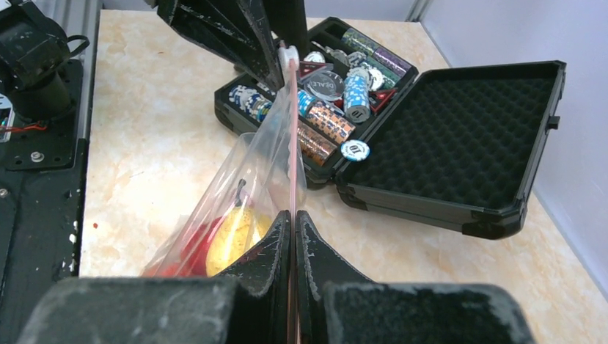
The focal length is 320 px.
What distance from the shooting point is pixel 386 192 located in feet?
1.198

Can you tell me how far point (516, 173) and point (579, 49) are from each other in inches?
13.37

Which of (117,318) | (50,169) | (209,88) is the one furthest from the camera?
(209,88)

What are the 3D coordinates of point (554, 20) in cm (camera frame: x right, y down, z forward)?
(42.8, -25.9, 54.0)

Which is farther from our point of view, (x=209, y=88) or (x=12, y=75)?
(x=209, y=88)

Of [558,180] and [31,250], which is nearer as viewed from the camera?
[31,250]

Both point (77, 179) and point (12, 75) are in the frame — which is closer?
point (12, 75)

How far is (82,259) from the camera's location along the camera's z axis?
357mm

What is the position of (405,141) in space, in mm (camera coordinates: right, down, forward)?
(150, -45, 466)

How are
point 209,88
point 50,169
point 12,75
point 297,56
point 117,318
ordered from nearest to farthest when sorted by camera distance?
point 117,318
point 297,56
point 12,75
point 50,169
point 209,88

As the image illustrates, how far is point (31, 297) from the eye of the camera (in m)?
0.325

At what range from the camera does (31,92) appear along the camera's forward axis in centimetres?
38.0

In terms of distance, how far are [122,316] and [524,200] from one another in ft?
1.148

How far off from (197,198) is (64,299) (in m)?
0.411

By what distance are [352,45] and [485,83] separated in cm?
23.7

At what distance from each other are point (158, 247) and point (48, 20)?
0.289 m

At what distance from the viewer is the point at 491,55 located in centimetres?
65.8

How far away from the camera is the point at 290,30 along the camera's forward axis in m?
0.219

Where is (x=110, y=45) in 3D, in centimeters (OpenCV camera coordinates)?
(-33.0, -21.5, 53.6)

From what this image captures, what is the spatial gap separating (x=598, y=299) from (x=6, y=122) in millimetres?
886

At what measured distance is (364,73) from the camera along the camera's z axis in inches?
20.56

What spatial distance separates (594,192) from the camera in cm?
51.1

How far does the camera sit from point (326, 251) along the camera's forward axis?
9.6 centimetres
